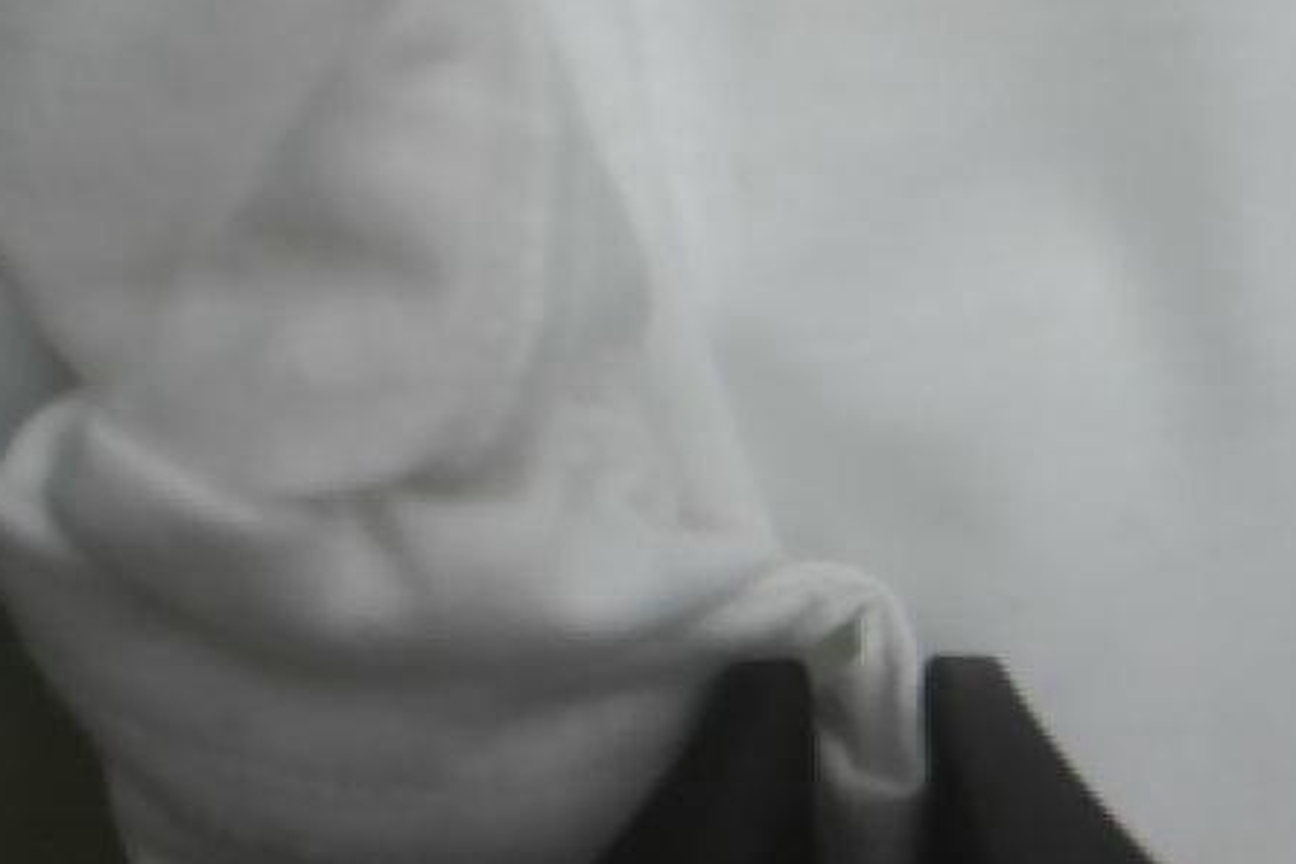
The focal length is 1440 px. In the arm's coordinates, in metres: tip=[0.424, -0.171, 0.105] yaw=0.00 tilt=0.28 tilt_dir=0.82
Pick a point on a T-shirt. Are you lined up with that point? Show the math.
T-shirt: pixel (1189, 252)
Where the gripper would land: (877, 762)
Offset right in the image ≈ 0.034 m
Offset up in the image ≈ 0.040 m
Image right, in the arm's axes = (cos(yaw), sin(yaw)) = (cos(0.00), sin(0.00)) = (1.000, 0.000)
Image up, in the arm's axes = (-sin(yaw), cos(yaw)) = (0.000, 1.000)
Move = offset right × image right + offset up × image up = 0.034 × (1.000, 0.000) + 0.040 × (0.000, 1.000) = (0.034, 0.040) m
Goal = tip + move = (0.424, -0.171) + (0.034, 0.040) = (0.458, -0.131) m
Distance to move = √(0.034² + 0.040²) = 0.052 m
Lined up (within 0.02 m)? 0.052 ≥ 0.02, so no
